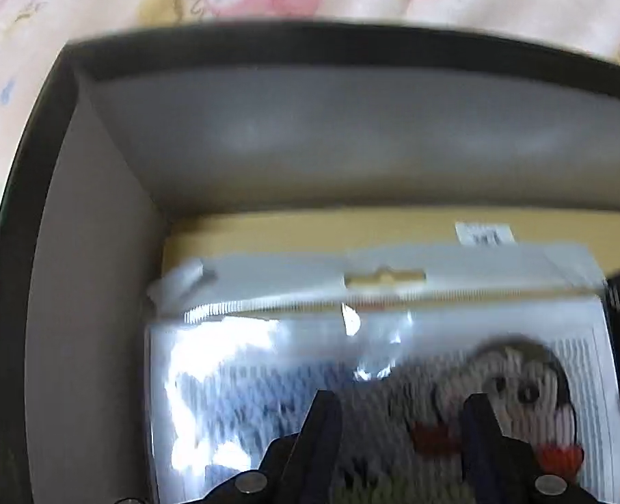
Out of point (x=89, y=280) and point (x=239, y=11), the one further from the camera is point (x=239, y=11).
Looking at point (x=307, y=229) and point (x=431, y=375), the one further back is point (x=307, y=229).
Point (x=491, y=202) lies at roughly 171 millimetres from the camera.
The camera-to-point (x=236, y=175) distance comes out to 149 millimetres.
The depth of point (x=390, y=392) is 119 millimetres.
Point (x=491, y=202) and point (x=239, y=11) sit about 156 millimetres from each other.
